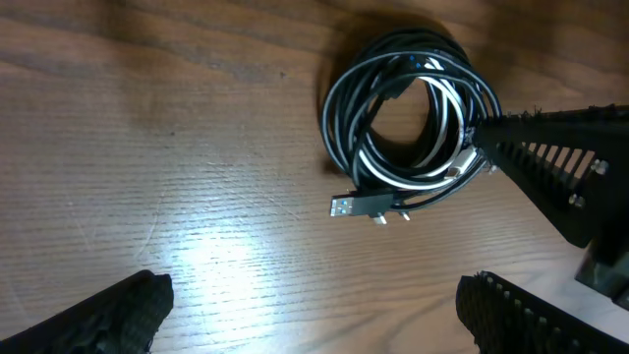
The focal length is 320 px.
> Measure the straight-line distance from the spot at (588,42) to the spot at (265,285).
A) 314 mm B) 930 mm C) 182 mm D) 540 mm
A
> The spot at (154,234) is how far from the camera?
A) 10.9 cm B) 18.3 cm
B
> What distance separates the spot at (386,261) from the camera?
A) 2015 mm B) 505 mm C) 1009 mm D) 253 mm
D
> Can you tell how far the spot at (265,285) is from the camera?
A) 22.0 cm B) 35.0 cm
A
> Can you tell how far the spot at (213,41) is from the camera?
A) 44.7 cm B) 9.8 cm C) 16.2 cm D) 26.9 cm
C
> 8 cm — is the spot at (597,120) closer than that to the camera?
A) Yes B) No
B
